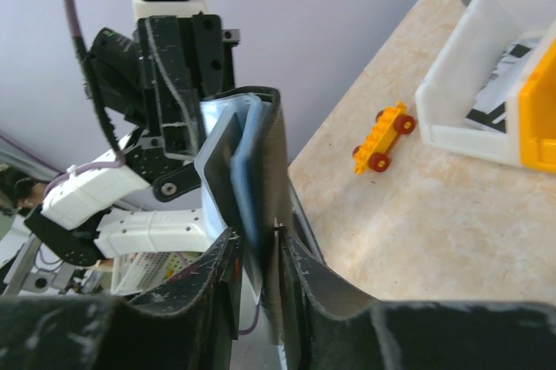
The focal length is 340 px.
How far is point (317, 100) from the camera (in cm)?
74.2
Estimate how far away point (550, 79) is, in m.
0.26
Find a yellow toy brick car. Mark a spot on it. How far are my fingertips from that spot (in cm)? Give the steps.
Where the fingertips would meet: at (258, 233), depth ≈ 14.9 cm
Yellow toy brick car: at (395, 123), depth ≈ 47.2 cm
Forward = object depth - fingertip depth = 47.2 - 14.9 = 32.3 cm
Right of the fingertips ≈ 18.6 cm
Down from the fingertips ≈ -11.1 cm
Distance = √(forward² + right² + down²) = √(32.3² + 18.6² + (-11.1)²) = 38.9 cm
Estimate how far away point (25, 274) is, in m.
0.62
